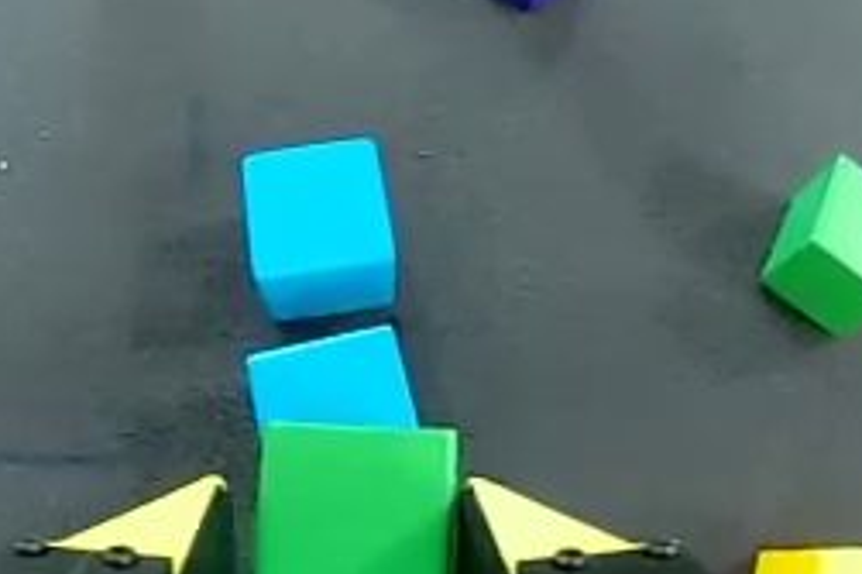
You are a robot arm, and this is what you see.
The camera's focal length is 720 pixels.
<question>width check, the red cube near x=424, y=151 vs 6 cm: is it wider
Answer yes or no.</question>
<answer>I don't see a red cube.</answer>
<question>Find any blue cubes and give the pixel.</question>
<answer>x=321, y=225</answer>
